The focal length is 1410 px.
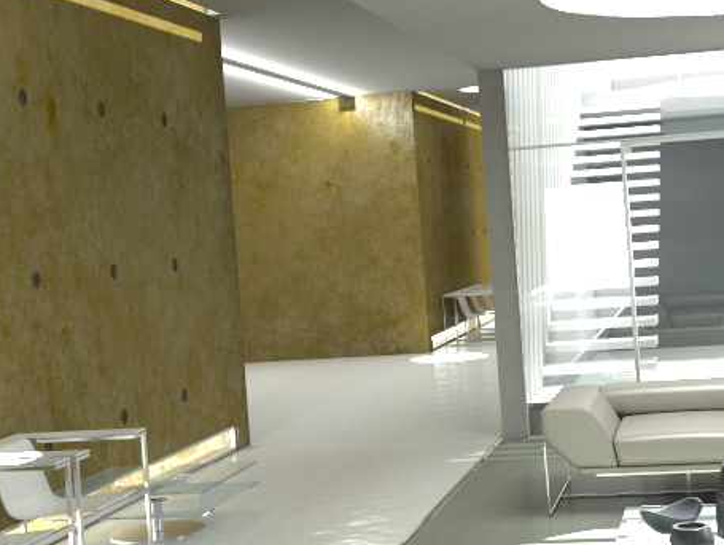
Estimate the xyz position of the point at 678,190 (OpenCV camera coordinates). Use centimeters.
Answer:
(225, -58, 991)

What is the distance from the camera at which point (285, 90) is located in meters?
16.6

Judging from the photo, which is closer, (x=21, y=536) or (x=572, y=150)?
(x=21, y=536)

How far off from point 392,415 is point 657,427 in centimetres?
484

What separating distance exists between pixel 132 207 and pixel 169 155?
78 centimetres

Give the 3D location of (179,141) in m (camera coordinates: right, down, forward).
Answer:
(-1.28, -0.93, 10.03)

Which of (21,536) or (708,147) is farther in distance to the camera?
(708,147)

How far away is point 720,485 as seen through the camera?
5.84 m

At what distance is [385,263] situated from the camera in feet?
58.6

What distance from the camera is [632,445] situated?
7375mm

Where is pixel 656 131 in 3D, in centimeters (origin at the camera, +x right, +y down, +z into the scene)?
(211, -101, 997)

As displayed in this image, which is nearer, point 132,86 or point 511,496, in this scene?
point 511,496

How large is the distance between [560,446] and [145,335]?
308 cm

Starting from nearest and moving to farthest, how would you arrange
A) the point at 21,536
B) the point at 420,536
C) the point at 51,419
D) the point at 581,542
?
the point at 21,536, the point at 581,542, the point at 420,536, the point at 51,419

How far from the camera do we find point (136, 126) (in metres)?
9.32

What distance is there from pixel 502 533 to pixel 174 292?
11.3ft

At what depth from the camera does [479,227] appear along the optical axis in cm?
2202

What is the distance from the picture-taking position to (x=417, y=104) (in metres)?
18.0

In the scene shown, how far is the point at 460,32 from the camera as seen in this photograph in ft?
26.8

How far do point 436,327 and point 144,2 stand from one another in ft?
30.9

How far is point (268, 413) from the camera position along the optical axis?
1295 cm

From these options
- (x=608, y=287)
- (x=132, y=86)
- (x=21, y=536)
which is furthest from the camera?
(x=608, y=287)

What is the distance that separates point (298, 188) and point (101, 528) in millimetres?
10171
